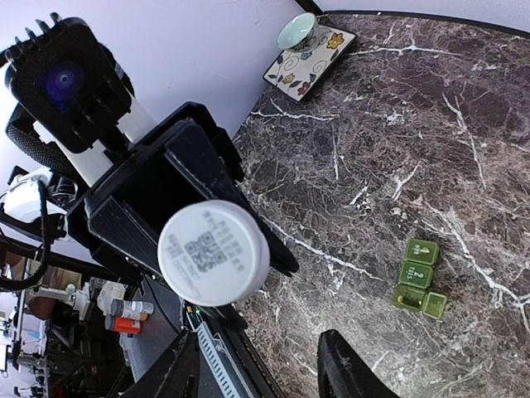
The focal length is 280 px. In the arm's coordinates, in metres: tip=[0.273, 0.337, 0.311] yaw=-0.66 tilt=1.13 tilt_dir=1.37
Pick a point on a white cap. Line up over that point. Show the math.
White cap: pixel (214, 256)
Spot straight below the gripper: (425, 326)
Offset right in the image ≈ 0.022 m (measured parallel to the ground, though from here the point appears left of the landing spot)
Offset up in the image ≈ 0.020 m
Image right, in the arm's axes = (cos(yaw), sin(yaw)) = (cos(-0.66), sin(-0.66)) = (0.790, -0.613)
Image up, in the arm's axes = (-sin(yaw), cos(yaw)) = (0.613, 0.790)
Move = offset right × image right + offset up × image up = 0.022 × (0.790, -0.613) + 0.020 × (0.613, 0.790) = (0.030, 0.002) m
New position = tip + move = (0.273, 0.337) + (0.030, 0.002) = (0.303, 0.339) m
Length of the move = √(0.030² + 0.002²) = 0.030 m
Lined up before moving (within 0.02 m)? 0.030 ≥ 0.02, so no
